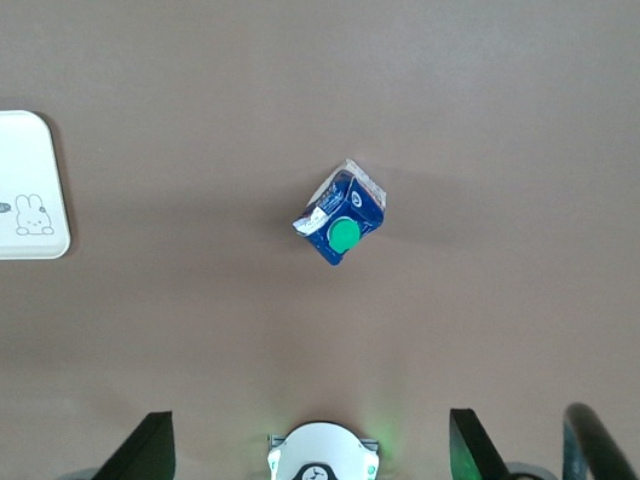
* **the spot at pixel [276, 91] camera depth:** 0.650m
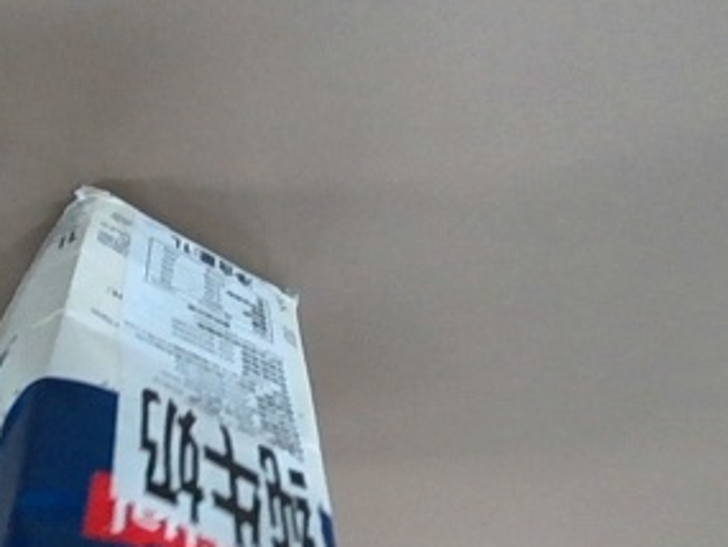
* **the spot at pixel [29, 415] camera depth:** 0.173m
